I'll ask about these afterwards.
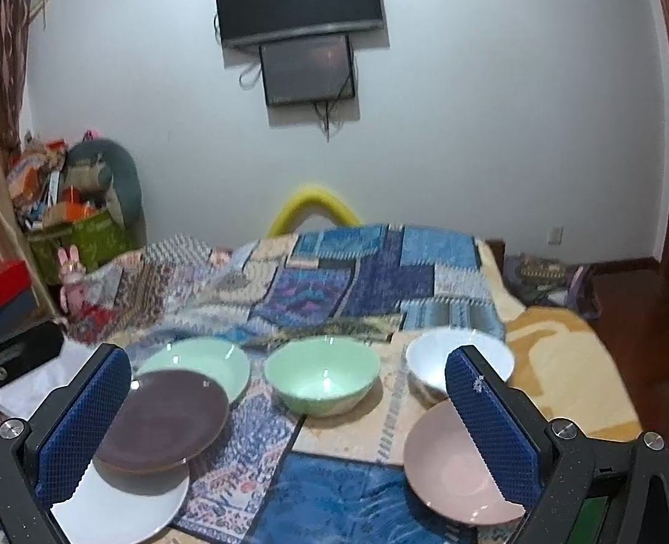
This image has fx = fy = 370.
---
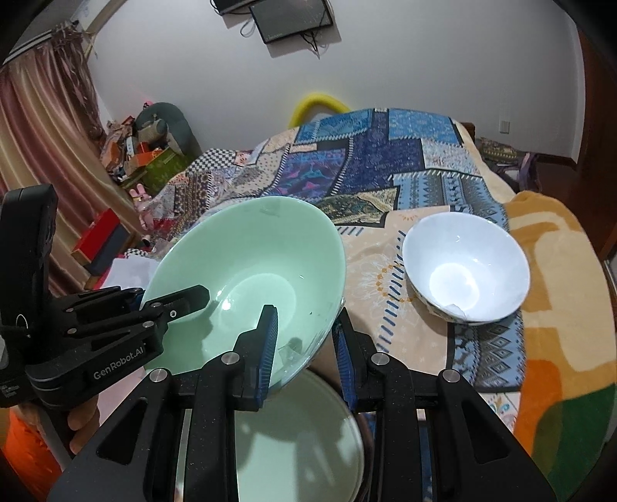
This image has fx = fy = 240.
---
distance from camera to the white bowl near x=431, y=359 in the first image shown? 50.0 cm
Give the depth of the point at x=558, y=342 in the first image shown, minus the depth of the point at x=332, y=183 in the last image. -8.0 cm
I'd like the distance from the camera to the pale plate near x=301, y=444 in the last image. 15.4 cm
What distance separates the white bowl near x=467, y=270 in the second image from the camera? 22.7 cm
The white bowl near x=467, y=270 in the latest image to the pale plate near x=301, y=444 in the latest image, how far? 24.8 cm
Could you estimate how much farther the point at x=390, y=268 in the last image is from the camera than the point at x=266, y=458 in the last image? 10.8 cm
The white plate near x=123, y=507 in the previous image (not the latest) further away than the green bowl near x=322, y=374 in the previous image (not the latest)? No
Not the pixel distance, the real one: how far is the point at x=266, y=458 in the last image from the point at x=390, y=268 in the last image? 23.6 cm
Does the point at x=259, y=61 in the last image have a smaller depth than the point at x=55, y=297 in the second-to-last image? Yes
